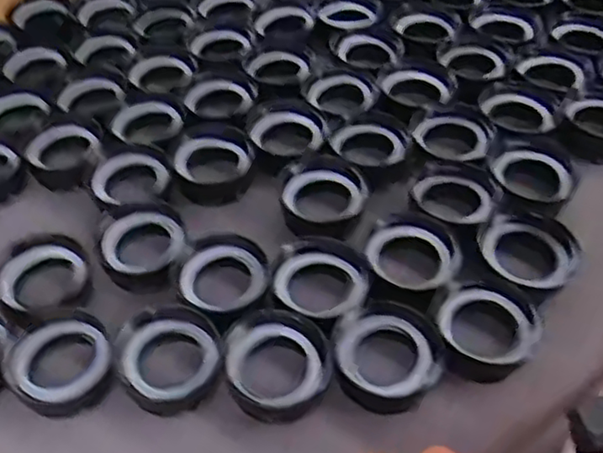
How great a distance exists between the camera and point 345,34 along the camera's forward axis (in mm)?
670

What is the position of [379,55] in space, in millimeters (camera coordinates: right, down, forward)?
(78, -171, 660)

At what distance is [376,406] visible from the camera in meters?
0.422

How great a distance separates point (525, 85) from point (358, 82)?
14.7cm

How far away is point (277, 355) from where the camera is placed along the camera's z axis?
45.2 cm

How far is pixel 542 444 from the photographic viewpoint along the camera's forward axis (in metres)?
0.440

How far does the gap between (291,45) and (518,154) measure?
0.243 m

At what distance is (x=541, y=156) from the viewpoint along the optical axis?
0.543m

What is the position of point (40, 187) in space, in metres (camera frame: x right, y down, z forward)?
(-0.225, -0.034, 0.556)

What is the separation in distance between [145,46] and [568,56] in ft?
1.337

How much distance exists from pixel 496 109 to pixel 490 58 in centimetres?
7.2

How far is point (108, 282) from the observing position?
48.8cm

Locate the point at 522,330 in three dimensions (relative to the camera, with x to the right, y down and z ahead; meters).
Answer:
(0.148, 0.070, 0.448)

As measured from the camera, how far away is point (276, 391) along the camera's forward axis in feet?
1.447

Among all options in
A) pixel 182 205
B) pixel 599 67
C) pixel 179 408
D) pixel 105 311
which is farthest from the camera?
pixel 599 67

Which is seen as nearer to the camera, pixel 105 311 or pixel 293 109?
pixel 105 311

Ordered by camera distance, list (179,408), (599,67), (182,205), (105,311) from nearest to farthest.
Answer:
(179,408) → (105,311) → (182,205) → (599,67)

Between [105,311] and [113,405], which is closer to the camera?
[113,405]

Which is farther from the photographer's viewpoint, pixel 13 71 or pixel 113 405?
pixel 13 71

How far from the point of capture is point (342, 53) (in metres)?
0.644

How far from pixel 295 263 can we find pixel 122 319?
0.137m

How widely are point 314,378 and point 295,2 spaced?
1.455ft

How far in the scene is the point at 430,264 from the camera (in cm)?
50.3
